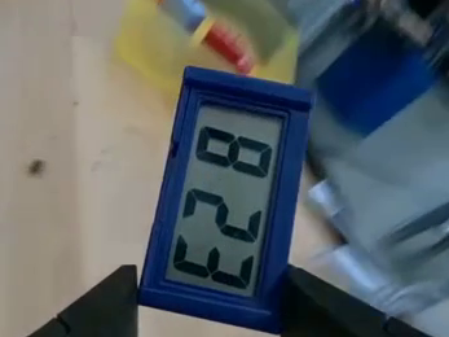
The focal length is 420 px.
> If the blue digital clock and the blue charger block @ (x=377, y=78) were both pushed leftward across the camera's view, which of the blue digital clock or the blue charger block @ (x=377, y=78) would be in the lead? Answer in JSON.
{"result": "the blue digital clock"}
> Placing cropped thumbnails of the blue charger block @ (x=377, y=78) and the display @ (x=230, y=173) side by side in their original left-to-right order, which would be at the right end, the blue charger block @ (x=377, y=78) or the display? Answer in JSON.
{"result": "the blue charger block"}
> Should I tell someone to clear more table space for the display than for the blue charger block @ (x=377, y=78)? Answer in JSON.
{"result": "no"}
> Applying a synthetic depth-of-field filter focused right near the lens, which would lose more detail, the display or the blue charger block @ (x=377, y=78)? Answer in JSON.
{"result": "the blue charger block"}
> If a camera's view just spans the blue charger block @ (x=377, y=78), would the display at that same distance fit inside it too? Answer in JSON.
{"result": "yes"}
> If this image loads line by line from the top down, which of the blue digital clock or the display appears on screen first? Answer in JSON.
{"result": "the display"}
